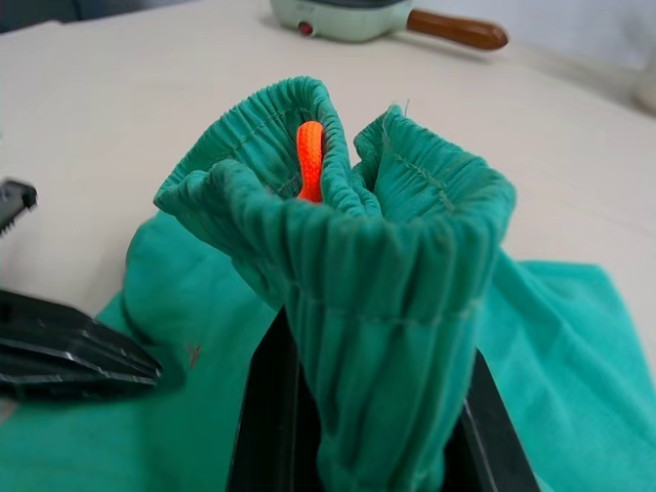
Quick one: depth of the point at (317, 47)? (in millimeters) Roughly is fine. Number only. 516
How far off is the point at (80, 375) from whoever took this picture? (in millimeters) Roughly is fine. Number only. 142
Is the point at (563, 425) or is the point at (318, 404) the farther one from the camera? point at (563, 425)
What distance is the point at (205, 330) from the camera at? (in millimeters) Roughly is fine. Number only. 166
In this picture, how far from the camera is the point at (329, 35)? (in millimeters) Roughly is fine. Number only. 506
